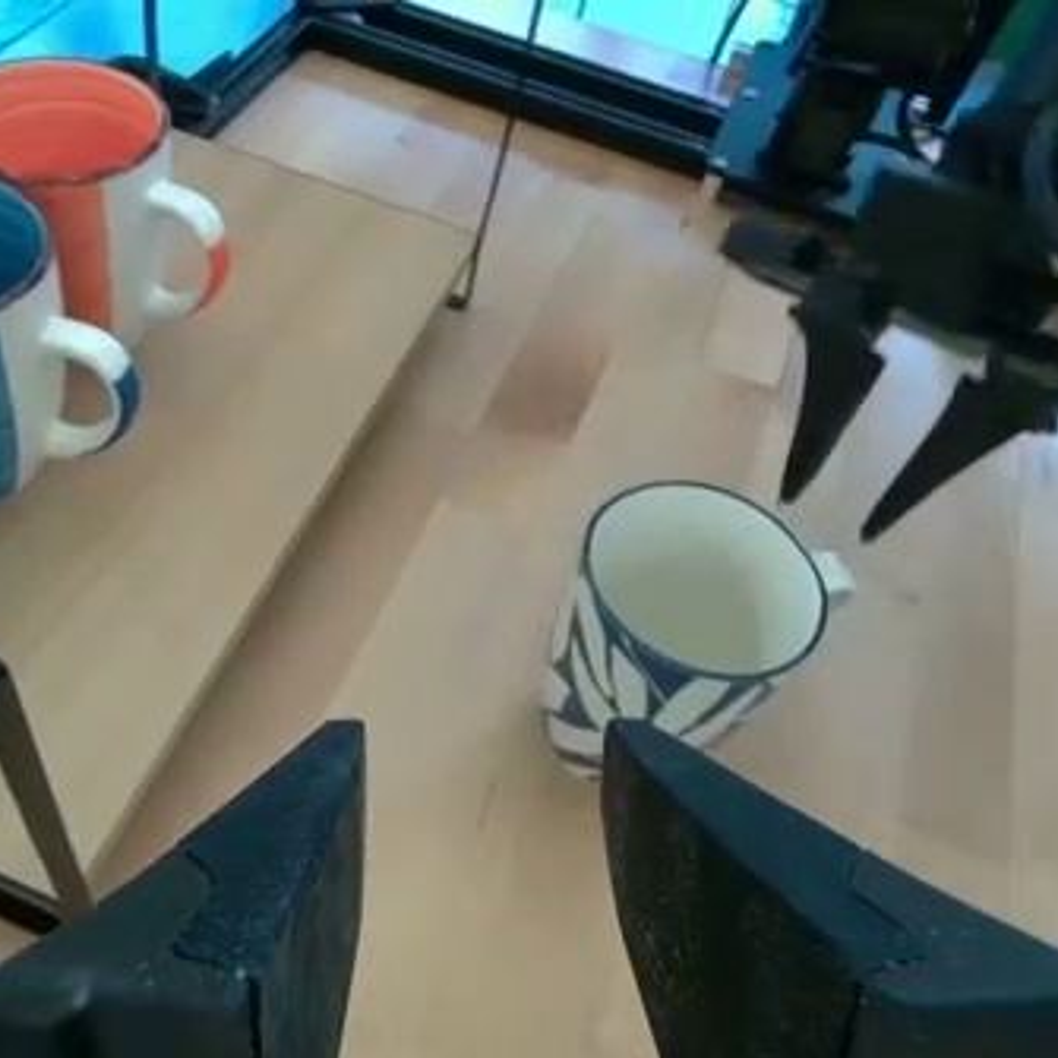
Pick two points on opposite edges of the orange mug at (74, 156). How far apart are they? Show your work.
Physical span ≈ 12.1 cm
Edge pixels: (1, 63), (194, 310)
Span in pixels = √((194 − 1)² + (310 − 63)²) = 313 px
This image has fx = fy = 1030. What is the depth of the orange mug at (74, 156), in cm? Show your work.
Depth = focal length × physical span / span in pixels = 1030 × 12.1 / 313 = 39.8 cm
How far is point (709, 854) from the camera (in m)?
0.077
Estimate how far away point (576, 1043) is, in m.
0.356
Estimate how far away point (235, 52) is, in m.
0.692
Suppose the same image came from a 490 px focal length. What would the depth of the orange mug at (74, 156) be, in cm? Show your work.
Depth = focal length × physical span / span in pixels = 490 × 12.1 / 313 = 18.9 cm
